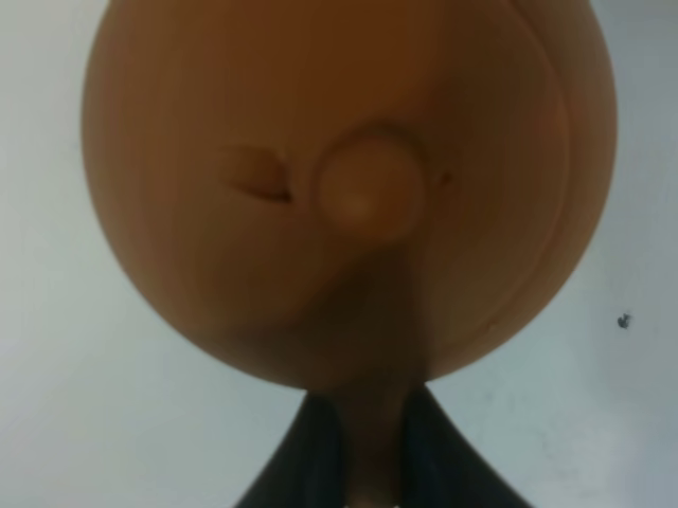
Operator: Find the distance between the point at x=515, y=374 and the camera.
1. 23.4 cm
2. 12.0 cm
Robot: 1.
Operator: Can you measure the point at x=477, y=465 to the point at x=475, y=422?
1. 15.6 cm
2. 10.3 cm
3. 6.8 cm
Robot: 1.
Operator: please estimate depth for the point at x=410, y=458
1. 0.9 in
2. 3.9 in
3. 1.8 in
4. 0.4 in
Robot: 2.
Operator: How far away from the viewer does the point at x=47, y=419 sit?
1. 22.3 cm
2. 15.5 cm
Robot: 1.
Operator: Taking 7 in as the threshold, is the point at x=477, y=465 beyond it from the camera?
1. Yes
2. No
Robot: 2.
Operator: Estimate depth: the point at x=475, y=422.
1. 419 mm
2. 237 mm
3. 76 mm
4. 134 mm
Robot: 2.
